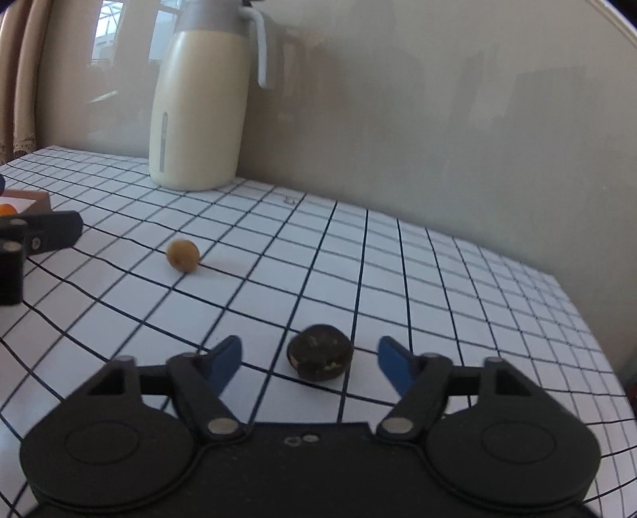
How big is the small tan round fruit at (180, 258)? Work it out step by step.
Physical size: about 2.5 cm
Edge pixels: (175, 269), (191, 241)
Size in pixels = sqrt((191 - 175)^2 + (269 - 241)^2) = 32 px
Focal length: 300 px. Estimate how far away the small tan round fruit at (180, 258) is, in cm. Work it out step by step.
Distance from the camera = focal length * physical size / size in pixels = 300 * 2.5 / 32 = 23.4 cm
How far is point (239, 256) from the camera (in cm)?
26.8
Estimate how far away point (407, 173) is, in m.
0.410
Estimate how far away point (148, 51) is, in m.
0.364
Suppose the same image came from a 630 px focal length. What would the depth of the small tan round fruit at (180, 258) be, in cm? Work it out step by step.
Distance from the camera = focal length * physical size / size in pixels = 630 * 2.5 / 32 = 49.2 cm
